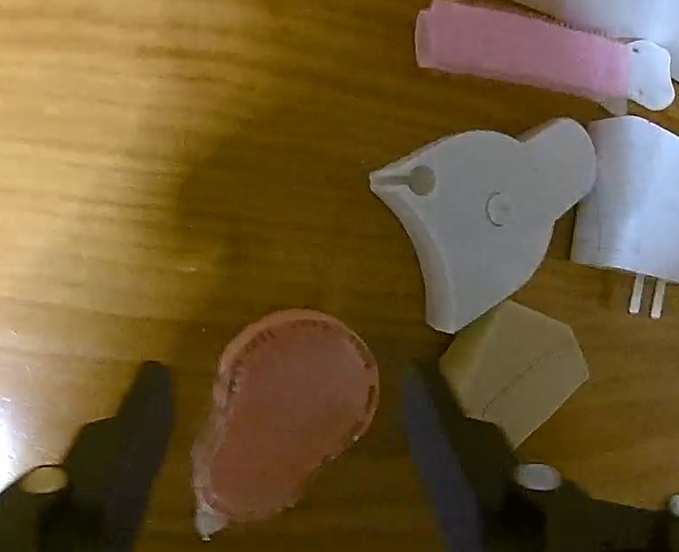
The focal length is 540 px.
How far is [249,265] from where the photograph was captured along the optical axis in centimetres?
17.9

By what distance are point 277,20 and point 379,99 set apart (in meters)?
0.046

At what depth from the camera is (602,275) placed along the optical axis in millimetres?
229

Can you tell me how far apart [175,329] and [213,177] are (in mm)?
52

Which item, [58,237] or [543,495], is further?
[58,237]

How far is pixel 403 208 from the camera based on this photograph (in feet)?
0.591

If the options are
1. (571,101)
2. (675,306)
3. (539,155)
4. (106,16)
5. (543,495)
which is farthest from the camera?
(675,306)

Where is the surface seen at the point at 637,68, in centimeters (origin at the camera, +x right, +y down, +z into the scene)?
(12.7, -8.4, 18.9)

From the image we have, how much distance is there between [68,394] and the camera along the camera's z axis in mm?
165

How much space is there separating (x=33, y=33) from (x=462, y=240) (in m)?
0.163

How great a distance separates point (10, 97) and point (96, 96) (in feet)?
0.101

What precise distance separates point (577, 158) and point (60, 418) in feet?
0.710

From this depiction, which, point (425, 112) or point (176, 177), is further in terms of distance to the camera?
point (425, 112)

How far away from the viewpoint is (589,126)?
211 millimetres

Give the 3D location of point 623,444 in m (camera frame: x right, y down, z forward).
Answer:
(0.153, 0.091, 0.251)

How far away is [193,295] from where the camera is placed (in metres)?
0.175

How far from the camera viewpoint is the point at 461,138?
7.02 inches

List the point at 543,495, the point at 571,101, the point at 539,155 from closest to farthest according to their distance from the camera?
the point at 543,495 → the point at 539,155 → the point at 571,101

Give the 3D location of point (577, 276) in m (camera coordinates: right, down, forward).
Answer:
(0.106, 0.001, 0.224)

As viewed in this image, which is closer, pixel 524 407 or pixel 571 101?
pixel 524 407

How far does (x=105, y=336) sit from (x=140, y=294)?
19mm

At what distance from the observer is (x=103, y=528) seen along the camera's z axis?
0.069m

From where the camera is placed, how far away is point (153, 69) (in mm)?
161
